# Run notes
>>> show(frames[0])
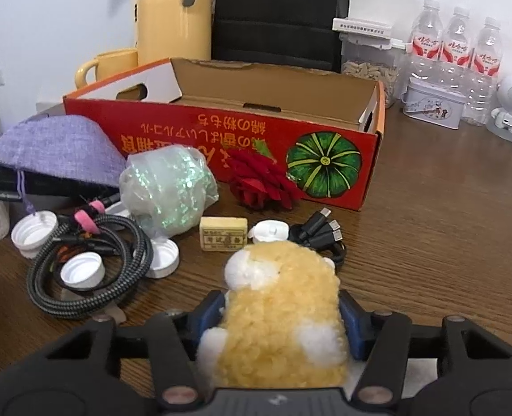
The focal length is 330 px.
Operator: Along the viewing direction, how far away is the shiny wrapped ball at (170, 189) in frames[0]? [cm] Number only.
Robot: 20.8
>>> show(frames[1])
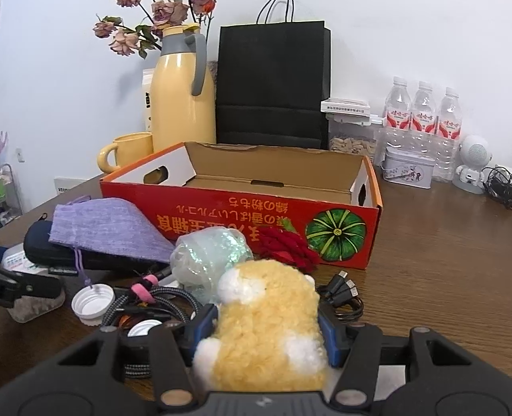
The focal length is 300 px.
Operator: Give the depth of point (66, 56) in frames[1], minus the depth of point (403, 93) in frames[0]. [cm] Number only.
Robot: 34.1
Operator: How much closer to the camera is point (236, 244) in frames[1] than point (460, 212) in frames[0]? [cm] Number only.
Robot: 4.1
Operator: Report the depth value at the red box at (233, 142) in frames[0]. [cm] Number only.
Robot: 27.0
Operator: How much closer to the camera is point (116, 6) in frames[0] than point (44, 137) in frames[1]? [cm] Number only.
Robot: 34.2
